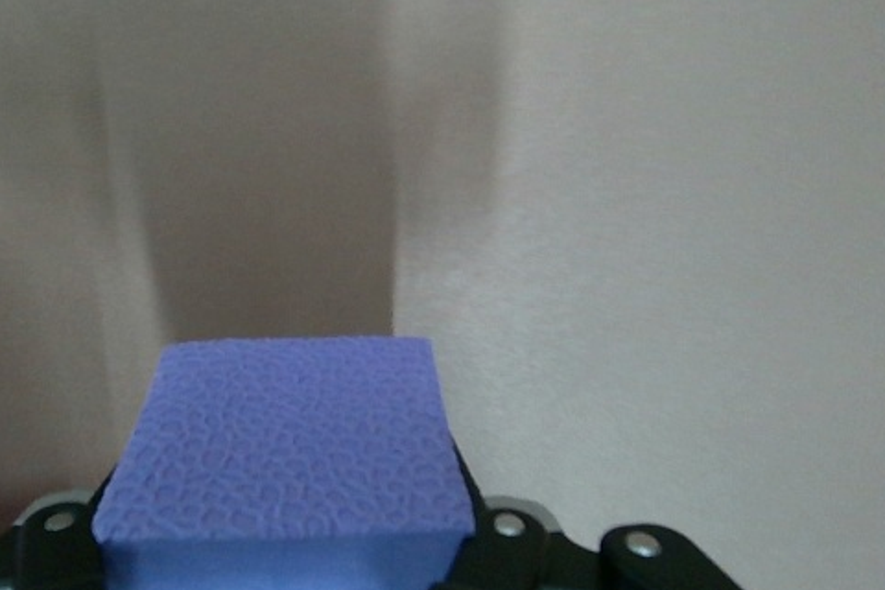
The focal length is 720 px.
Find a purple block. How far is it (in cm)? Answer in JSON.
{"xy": [286, 504], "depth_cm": 10.9}
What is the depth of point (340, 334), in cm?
20.3
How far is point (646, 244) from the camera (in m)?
0.19
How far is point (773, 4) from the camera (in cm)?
17.2
